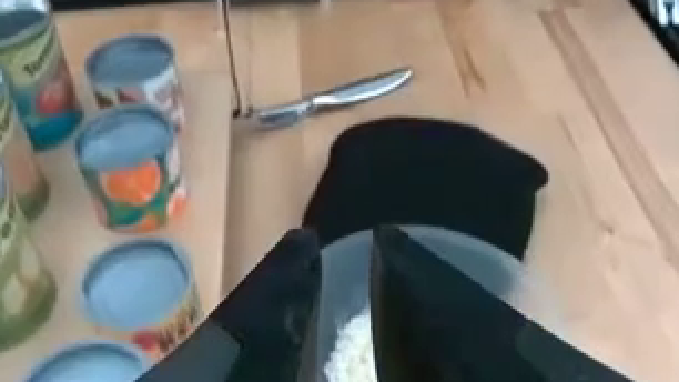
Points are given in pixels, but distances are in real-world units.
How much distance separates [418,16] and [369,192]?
274 millimetres

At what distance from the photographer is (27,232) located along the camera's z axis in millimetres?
389

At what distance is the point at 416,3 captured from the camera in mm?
744

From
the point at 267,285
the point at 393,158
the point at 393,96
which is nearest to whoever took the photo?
the point at 267,285

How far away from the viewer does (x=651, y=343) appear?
1.496 feet

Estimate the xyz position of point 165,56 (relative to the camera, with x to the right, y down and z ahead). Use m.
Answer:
(-0.125, -0.096, 0.500)

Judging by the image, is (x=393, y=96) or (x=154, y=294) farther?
(x=393, y=96)

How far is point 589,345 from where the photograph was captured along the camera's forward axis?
45.6 centimetres

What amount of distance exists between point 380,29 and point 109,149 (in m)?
0.355

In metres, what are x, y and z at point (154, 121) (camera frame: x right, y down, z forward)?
(-0.120, -0.045, 0.453)

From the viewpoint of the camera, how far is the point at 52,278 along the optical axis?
0.428 metres

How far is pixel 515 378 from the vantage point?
0.066 meters

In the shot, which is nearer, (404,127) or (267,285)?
(267,285)

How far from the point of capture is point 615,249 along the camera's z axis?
1.665ft

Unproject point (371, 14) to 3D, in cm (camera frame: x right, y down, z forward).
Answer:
(3.2, -18.0, 72.7)

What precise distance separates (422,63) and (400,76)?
37 millimetres

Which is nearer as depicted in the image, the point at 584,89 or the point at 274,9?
the point at 584,89

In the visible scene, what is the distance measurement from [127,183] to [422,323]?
376 mm

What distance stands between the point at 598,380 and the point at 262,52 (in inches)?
25.34

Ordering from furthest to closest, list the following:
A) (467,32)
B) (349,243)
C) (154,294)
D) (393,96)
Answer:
(467,32)
(393,96)
(349,243)
(154,294)

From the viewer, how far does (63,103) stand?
50.8 centimetres

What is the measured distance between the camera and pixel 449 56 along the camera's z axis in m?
0.672

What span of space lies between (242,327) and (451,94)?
0.576m
